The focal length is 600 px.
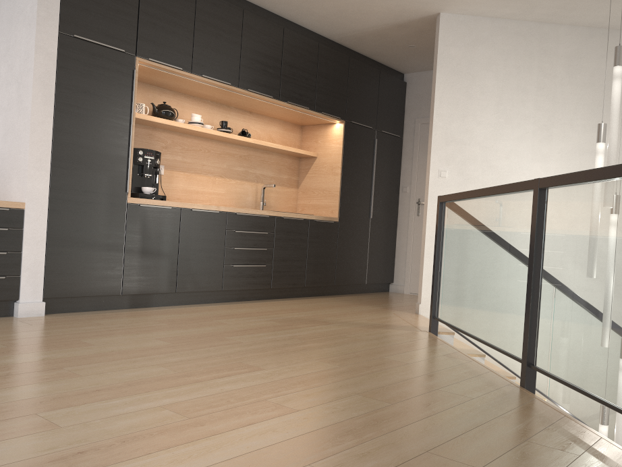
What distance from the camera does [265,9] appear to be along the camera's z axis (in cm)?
553

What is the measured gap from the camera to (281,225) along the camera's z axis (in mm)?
5773

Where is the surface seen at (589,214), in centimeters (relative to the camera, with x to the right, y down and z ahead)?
(113, -8, 244)

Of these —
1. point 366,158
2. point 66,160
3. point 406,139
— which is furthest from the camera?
point 406,139

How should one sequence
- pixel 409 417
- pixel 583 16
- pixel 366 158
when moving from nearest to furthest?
pixel 409 417, pixel 583 16, pixel 366 158

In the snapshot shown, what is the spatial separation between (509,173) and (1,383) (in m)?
4.45

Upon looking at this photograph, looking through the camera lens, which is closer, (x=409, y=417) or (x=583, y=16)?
(x=409, y=417)

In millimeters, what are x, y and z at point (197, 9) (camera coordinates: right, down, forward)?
(-924, -1816, 4868)

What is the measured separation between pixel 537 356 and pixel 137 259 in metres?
2.98

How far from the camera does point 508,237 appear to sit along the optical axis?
3198mm

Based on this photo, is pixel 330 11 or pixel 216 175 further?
pixel 216 175

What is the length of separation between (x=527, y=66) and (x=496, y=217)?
2.67 meters

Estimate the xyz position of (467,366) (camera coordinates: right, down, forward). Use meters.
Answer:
(0.85, 0.73, 3.27)

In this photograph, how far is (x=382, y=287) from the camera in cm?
729

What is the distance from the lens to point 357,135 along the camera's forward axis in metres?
6.66

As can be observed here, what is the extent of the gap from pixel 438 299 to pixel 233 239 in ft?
6.32

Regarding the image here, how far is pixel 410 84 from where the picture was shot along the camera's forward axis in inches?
290

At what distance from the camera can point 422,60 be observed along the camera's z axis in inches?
268

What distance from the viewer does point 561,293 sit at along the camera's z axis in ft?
8.57

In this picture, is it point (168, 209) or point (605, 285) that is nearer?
point (605, 285)

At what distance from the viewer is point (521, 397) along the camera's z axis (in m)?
2.68

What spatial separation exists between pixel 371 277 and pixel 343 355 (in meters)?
3.71

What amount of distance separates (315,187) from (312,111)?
3.15ft
